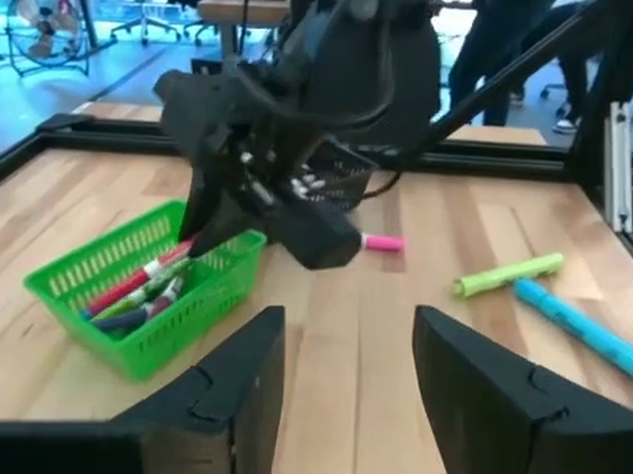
(1) Horizontally speaking, is the green marker at 540,265 right of the tool tip?
Solution: yep
(2) I need to line up with the blue marker at 582,328. How far sideways?
Solution: Probably 206 mm right.
(3) Is the pink marker at 375,242 less than 500 mm away from the gripper tips or not?
Solution: yep
(4) How far must you still advance to be level with the green marker at 540,265?
Solution: 304 mm more.
(5) How deep is the blue marker at 582,328 relative to the fingertips, in the gripper's pointing direction?
Solution: About 231 mm.
